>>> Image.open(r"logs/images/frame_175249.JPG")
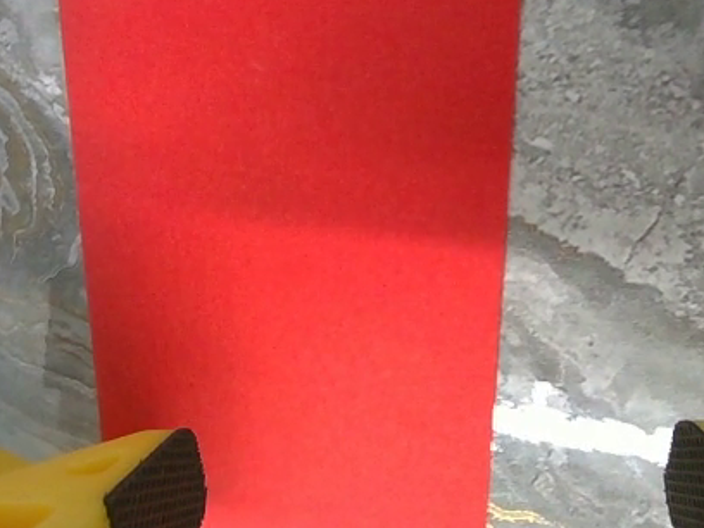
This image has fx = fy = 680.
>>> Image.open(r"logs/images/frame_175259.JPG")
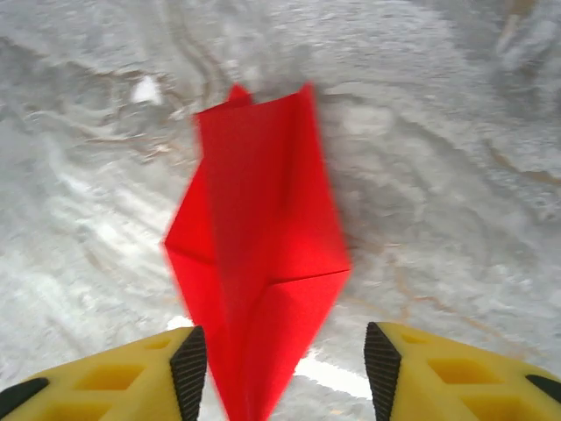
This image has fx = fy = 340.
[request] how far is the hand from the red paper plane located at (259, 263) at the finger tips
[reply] 7.5 cm
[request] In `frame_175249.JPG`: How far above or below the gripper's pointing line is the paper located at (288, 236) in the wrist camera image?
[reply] up: 0.9 cm
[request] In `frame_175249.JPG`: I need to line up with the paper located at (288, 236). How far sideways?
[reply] left: 2.8 cm
